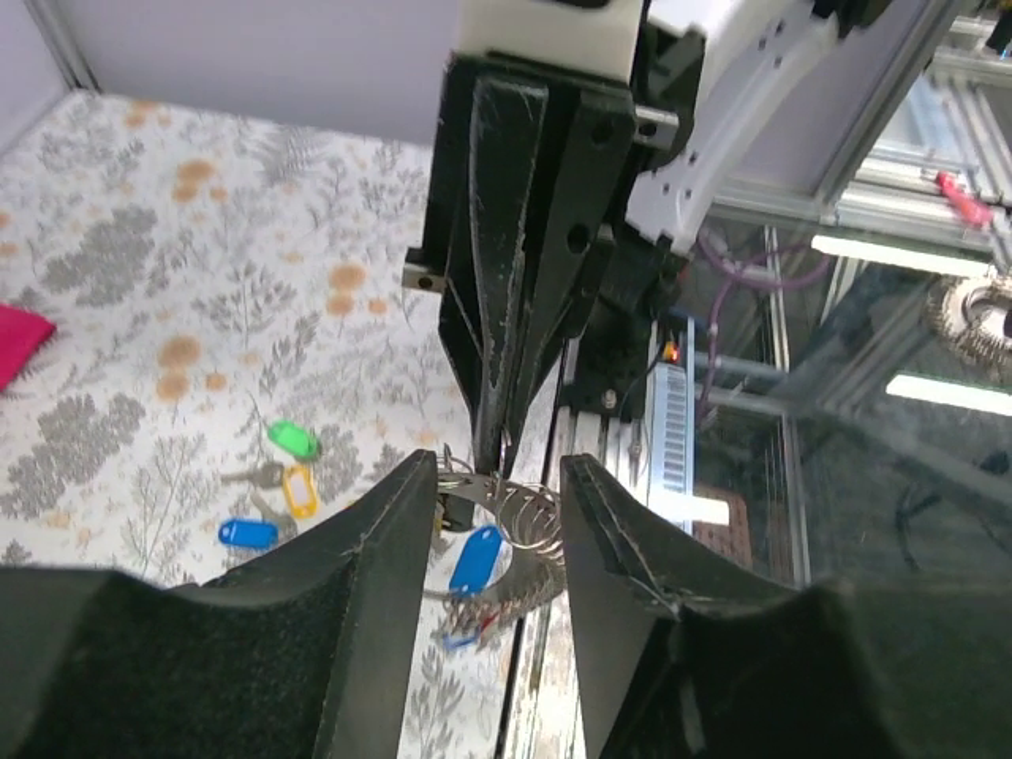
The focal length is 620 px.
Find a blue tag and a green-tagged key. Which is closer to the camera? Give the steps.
Blue tag: pixel (244, 533), depth ≈ 49.3 cm
Green-tagged key: pixel (286, 435), depth ≈ 54.6 cm
Compare the depths: 49.3 < 54.6
Closer to the camera: blue tag
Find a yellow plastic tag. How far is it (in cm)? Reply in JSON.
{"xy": [301, 494], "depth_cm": 51.8}
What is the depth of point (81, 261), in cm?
64.7
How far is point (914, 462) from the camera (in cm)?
58.8
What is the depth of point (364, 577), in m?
0.077
